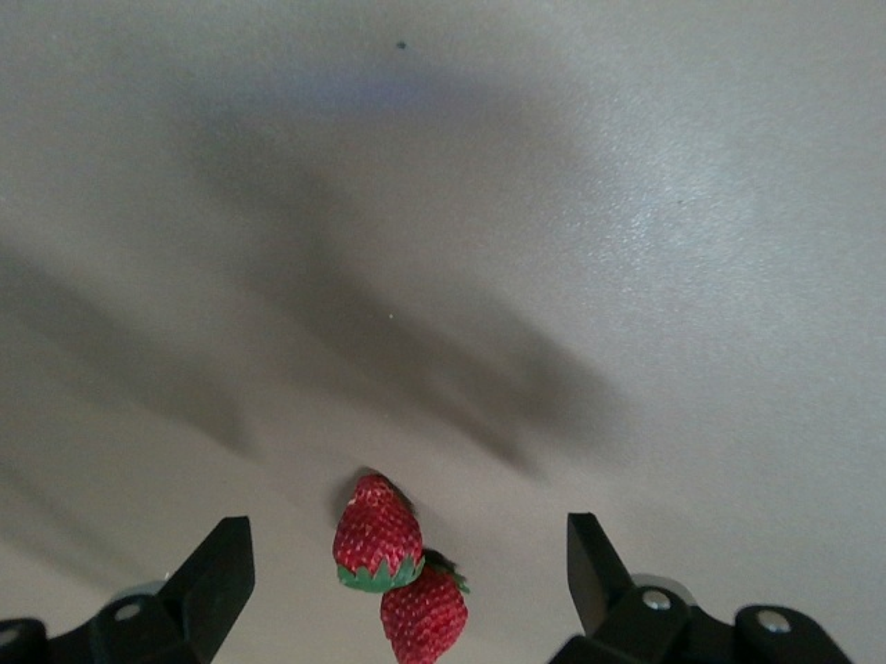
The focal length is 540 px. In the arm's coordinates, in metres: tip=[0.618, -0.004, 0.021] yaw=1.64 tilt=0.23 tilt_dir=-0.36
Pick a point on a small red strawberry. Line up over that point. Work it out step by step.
Small red strawberry: pixel (425, 612)
Going straight down, the gripper lands at: (421, 482)
Gap right in the picture ≈ 0.003 m
Gap up in the picture ≈ -0.037 m
Picture right, in the arm's axes = (cos(yaw), sin(yaw)) = (cos(1.64), sin(1.64)) = (-0.069, 0.998)
Picture up, in the arm's axes = (-sin(yaw), cos(yaw)) = (-0.998, -0.069)
Move = gap right × picture right + gap up × picture up = 0.003 × (-0.069, 0.998) + (-0.037) × (-0.998, -0.069) = (0.037, 0.006) m
Goal = tip + move = (0.618, -0.004) + (0.037, 0.006) = (0.655, 0.002) m
Length of the move = √(0.037² + 0.006²) = 0.037 m
Lined up to begin with (within 0.02 m)? 0.037 ≥ 0.02, so no
